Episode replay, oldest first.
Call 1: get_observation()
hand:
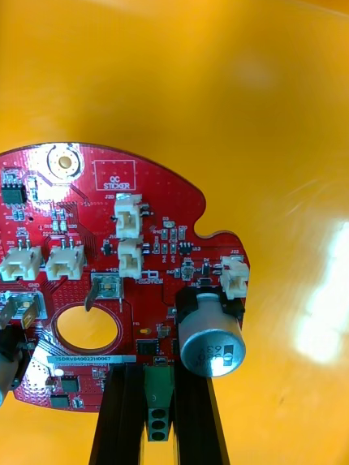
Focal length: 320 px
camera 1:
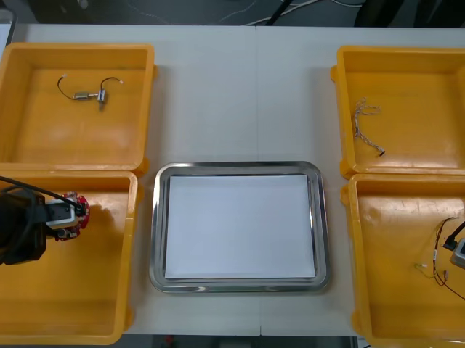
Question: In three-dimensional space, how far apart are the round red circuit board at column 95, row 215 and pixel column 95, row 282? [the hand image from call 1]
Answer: 0.020 m

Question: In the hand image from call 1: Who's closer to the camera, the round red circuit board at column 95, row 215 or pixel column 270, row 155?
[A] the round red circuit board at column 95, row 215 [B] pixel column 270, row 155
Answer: A

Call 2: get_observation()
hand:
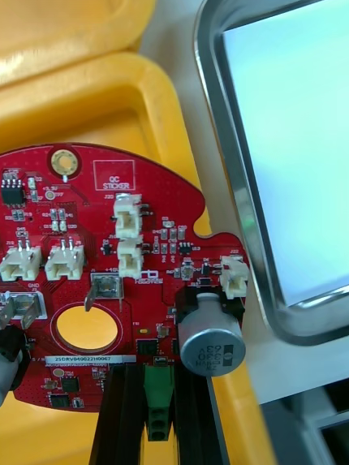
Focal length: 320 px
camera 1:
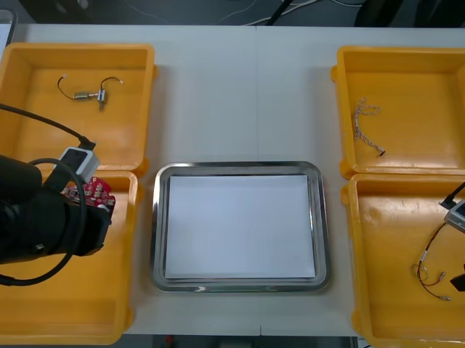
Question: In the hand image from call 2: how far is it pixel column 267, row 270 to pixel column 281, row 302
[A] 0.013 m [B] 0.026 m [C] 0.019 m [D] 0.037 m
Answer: D

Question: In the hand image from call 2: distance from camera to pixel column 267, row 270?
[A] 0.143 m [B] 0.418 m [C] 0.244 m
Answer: C

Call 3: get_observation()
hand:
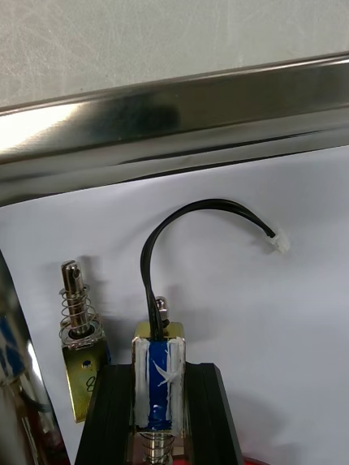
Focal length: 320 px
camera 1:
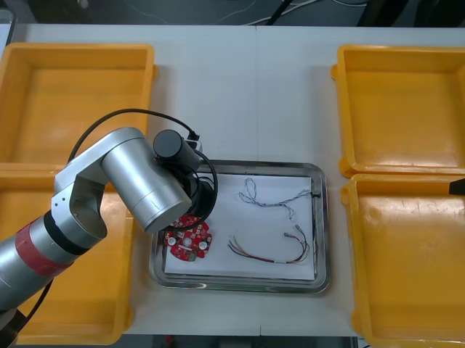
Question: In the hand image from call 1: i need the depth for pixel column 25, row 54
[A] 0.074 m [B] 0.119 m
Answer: B

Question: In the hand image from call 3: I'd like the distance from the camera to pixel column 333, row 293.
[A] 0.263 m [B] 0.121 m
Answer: B

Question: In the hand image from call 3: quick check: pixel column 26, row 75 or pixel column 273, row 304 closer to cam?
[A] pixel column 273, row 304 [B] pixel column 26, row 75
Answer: B

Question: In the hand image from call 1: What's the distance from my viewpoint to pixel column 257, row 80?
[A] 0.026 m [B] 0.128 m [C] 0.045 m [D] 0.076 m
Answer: B

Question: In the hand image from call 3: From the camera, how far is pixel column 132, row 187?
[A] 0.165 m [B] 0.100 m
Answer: B

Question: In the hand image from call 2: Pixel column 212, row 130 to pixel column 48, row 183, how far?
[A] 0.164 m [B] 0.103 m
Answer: A

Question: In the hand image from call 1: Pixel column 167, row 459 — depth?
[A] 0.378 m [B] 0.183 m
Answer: B

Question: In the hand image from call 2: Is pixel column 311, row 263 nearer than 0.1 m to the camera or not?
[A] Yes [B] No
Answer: B

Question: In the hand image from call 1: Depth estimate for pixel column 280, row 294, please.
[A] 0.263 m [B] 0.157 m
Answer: B

